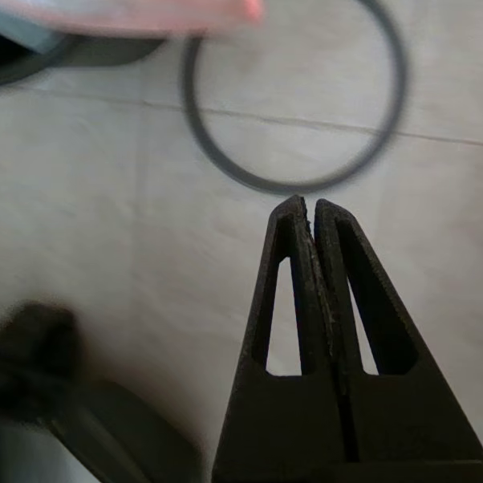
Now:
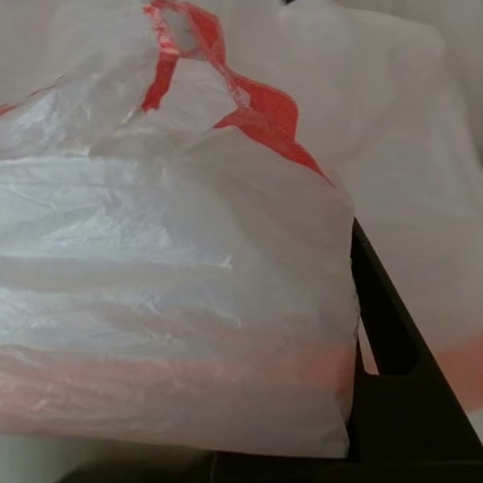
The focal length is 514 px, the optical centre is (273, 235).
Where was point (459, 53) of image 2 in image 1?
out of view
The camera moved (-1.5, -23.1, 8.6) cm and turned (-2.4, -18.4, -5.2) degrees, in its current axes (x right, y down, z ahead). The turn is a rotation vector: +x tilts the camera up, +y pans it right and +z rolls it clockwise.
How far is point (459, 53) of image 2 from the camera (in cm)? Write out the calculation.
In image 1: out of view, so can't triangulate
Depth by eye ≈ 40.9 cm
